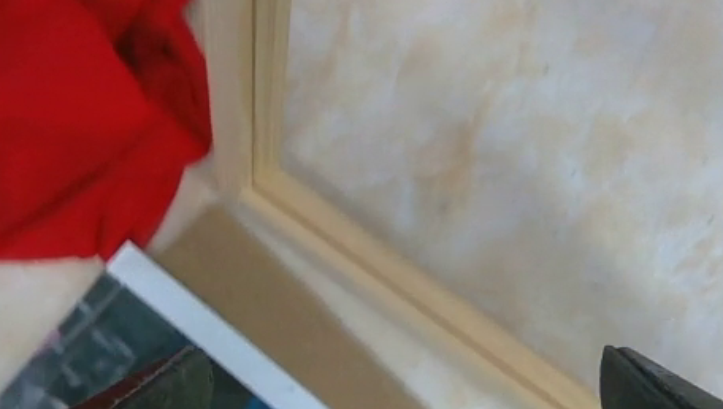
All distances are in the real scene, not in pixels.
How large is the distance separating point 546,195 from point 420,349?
0.097 m

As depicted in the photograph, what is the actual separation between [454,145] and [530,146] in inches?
1.48

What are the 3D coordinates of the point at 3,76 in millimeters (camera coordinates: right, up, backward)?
(-132, 47, -266)

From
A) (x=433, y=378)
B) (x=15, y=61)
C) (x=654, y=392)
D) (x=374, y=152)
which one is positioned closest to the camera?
(x=654, y=392)

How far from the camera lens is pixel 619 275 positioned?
323 mm

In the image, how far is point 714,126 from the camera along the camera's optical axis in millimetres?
335

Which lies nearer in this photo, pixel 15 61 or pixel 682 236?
pixel 15 61

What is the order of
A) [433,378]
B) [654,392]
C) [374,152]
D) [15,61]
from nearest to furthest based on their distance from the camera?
[654,392], [15,61], [433,378], [374,152]

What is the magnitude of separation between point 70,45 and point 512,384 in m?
0.239

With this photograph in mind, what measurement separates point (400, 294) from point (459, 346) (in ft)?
0.123

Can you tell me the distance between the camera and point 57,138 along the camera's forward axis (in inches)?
10.67

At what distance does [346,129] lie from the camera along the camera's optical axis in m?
0.343

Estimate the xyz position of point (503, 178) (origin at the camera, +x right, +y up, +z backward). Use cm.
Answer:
(7.0, 1.2, -33.5)

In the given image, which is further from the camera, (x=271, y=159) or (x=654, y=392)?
(x=271, y=159)

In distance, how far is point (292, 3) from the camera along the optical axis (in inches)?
14.05

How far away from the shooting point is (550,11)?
35.0 cm

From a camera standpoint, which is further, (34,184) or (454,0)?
(454,0)

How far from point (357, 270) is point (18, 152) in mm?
150

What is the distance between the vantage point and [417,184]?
336 mm

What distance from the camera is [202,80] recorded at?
0.329 m

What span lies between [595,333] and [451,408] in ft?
0.256

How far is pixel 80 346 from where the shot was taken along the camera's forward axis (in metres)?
0.325

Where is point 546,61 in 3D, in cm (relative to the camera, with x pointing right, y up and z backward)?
(9.3, 7.1, -34.5)
